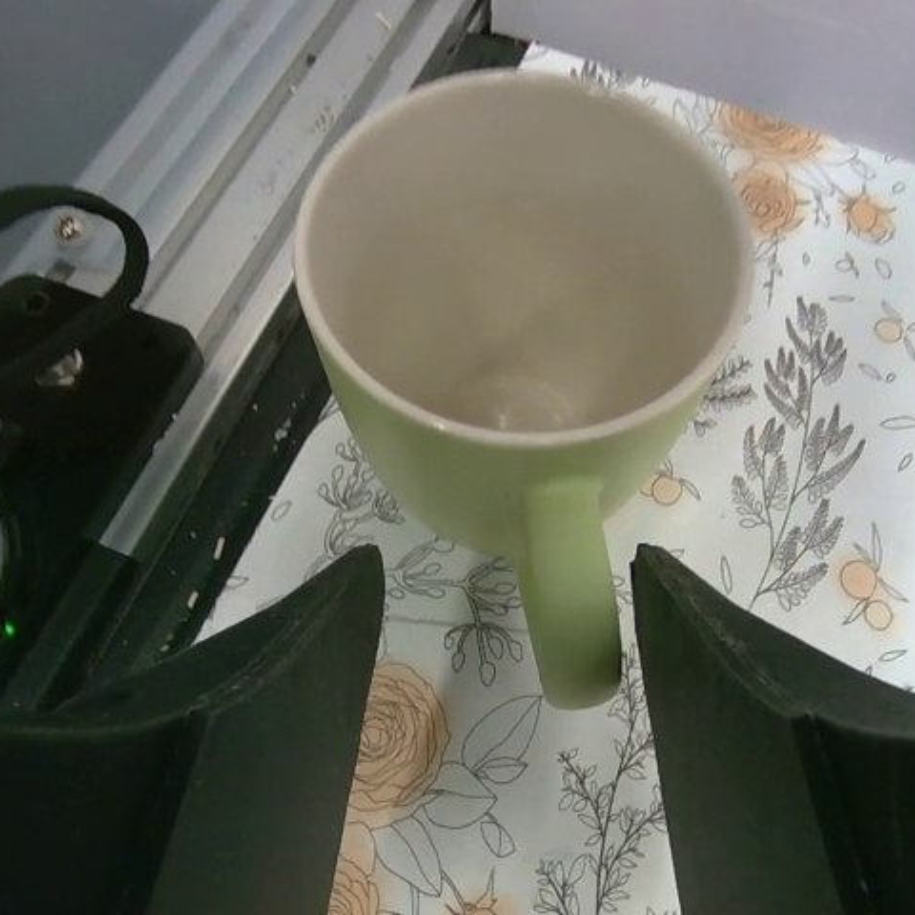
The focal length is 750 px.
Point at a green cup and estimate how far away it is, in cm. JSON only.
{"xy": [523, 256], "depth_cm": 17.4}
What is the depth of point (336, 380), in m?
0.128
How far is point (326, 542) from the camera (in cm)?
21.3
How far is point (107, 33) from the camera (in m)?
0.293
